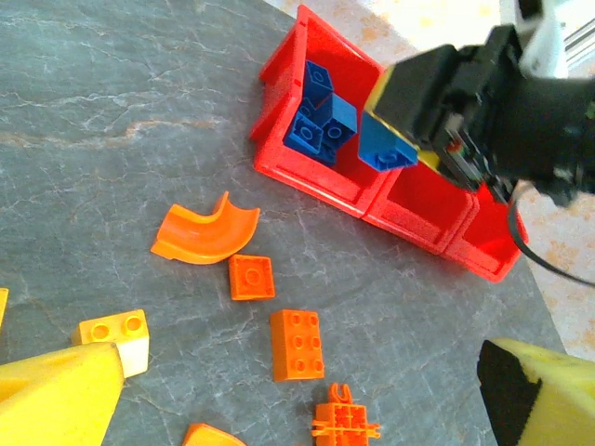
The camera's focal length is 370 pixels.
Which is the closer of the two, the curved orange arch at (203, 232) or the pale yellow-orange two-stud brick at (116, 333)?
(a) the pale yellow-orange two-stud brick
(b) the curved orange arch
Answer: a
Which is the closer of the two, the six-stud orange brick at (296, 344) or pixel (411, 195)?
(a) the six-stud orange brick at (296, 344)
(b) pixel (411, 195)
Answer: a
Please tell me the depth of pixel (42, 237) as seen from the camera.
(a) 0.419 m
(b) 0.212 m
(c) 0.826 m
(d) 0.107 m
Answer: b
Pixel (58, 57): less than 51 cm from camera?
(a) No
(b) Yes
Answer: b
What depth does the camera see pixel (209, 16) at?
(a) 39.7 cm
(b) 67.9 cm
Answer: a
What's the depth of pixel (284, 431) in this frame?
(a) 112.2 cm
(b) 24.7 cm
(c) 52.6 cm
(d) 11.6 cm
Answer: b
